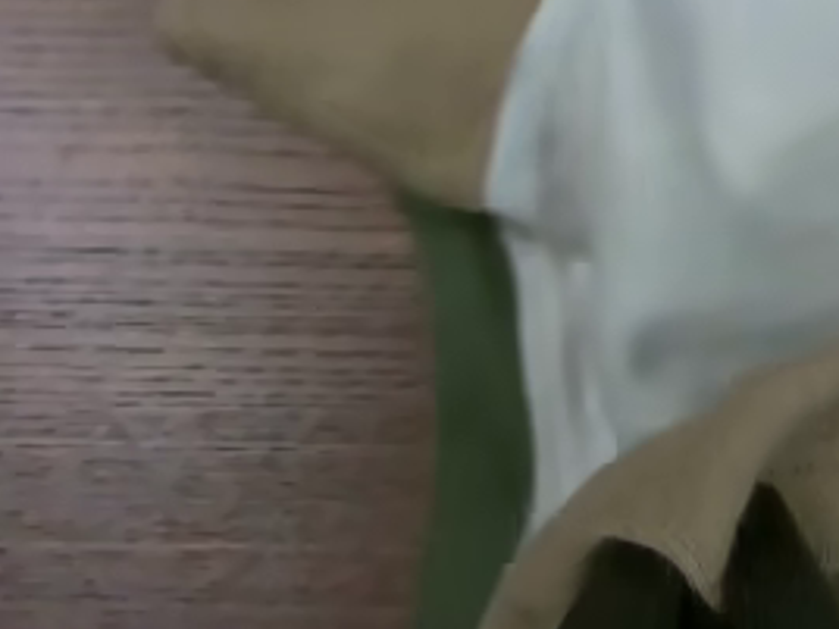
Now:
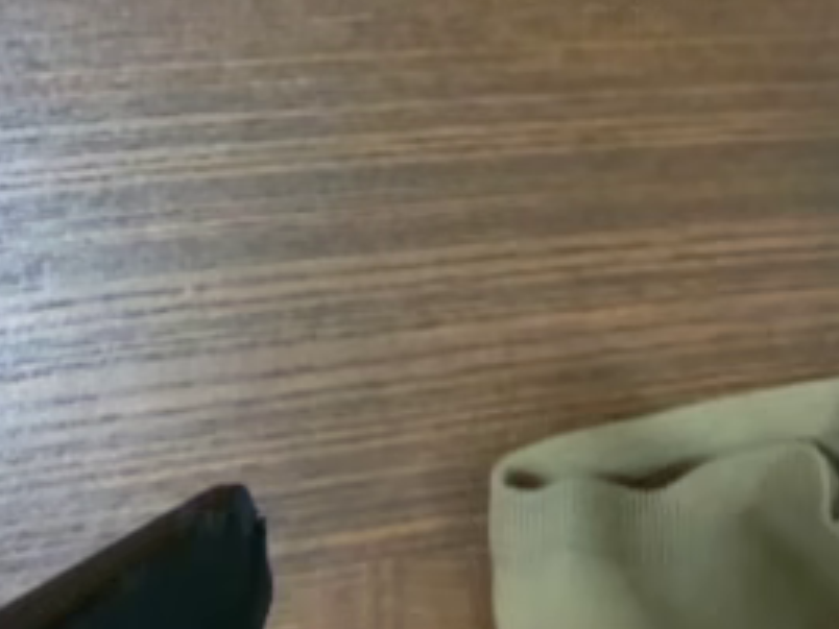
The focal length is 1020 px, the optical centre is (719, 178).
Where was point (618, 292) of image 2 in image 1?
out of view
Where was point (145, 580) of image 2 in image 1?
on the gripper
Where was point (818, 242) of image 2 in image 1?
out of view
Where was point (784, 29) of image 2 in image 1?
out of view
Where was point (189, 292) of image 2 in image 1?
out of view
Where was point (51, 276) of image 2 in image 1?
out of view
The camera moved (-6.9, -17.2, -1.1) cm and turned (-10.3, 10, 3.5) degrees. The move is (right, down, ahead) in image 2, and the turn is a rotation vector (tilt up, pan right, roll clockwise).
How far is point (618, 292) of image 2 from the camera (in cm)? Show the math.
Match in image 1: out of view, so can't triangulate
Depth by eye ≈ 17.4 cm
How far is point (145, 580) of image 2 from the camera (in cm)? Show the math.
Match in image 1: it moves with the camera, so can't triangulate
Depth by eye ≈ 7.6 cm
